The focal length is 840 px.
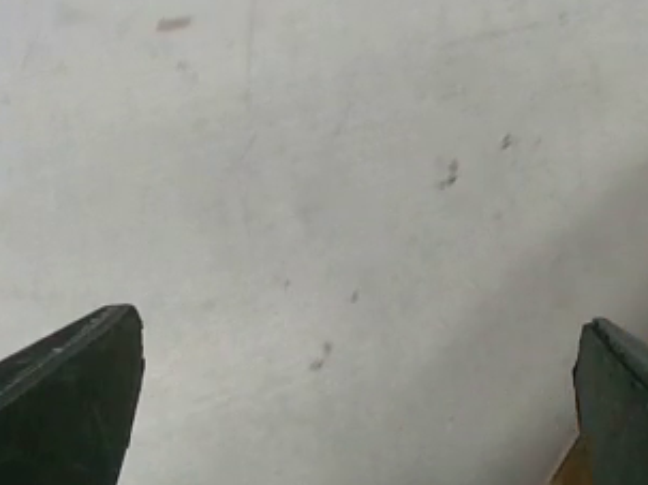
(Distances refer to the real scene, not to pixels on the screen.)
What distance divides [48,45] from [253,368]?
0.442 feet

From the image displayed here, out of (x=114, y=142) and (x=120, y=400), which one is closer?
(x=120, y=400)

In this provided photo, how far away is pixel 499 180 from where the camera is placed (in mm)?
301

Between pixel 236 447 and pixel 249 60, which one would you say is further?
pixel 249 60

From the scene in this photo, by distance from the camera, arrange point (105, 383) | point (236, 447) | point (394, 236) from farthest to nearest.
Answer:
point (394, 236)
point (236, 447)
point (105, 383)

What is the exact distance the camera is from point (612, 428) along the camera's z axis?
0.396 feet

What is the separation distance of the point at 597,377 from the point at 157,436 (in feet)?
0.58

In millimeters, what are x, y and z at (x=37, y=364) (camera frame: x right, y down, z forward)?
(-39, 16, 116)

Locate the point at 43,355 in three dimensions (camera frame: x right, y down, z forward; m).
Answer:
(-0.039, 0.016, 0.120)

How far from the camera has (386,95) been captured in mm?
306

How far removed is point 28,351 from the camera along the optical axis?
0.403 ft

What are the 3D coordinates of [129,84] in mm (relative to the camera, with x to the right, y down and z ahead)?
(-68, -56, 300)

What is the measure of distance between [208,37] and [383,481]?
0.17m

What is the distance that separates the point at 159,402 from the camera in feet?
0.90

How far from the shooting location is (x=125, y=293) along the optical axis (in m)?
0.28

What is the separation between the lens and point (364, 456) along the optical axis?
0.27 m

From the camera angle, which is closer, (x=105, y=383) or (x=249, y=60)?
(x=105, y=383)

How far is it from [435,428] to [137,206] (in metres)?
0.12

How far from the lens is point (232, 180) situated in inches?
11.57

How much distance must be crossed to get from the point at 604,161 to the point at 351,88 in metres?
0.10

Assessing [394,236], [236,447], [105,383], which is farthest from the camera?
[394,236]

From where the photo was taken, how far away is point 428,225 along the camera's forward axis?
0.29 m

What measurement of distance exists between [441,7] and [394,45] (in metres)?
0.03
